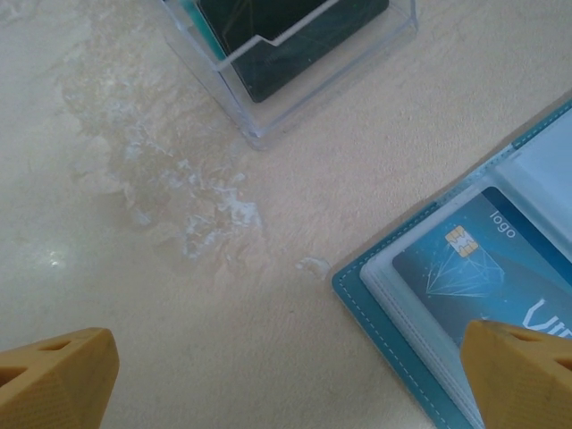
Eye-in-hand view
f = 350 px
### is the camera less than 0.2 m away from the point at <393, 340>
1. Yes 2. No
1

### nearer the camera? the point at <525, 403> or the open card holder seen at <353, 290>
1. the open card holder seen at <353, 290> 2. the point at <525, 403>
2

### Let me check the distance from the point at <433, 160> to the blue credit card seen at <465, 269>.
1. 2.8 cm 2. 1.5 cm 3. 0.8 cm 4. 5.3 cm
4

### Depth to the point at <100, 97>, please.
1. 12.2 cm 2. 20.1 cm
2

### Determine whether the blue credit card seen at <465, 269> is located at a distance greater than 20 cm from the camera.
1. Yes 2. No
2

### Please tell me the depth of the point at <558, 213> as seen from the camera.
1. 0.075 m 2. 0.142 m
2

